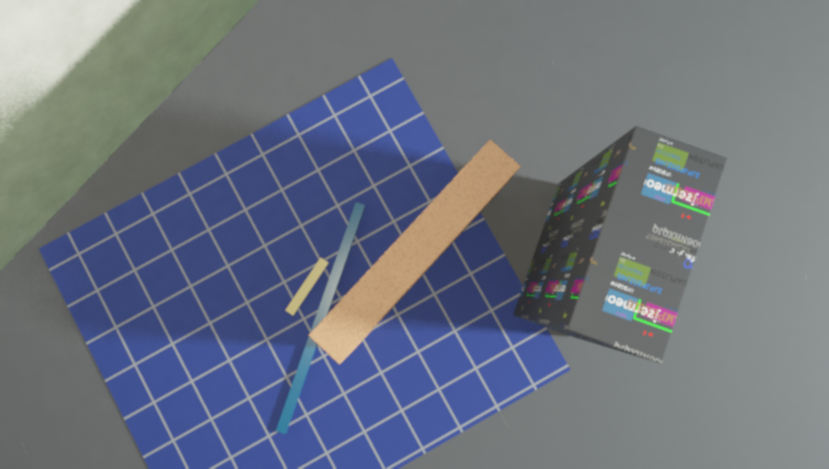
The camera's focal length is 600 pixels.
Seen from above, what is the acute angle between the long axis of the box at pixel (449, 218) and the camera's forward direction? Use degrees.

43 degrees

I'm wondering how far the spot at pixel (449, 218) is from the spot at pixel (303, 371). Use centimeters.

27.2cm

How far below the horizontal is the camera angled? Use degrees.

85 degrees

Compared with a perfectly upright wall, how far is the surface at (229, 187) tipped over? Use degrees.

90 degrees

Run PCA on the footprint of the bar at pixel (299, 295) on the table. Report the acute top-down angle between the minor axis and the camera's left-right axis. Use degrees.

34 degrees

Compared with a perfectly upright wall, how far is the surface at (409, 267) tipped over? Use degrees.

90 degrees

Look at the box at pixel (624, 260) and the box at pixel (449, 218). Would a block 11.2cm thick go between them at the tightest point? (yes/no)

no

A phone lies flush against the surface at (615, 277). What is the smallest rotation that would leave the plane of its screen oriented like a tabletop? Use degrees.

0 degrees

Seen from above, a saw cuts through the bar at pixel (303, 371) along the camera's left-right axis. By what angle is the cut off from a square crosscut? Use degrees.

19 degrees

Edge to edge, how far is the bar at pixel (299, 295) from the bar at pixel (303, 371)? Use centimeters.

0.8cm

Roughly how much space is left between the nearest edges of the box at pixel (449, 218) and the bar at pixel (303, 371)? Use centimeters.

0.8cm

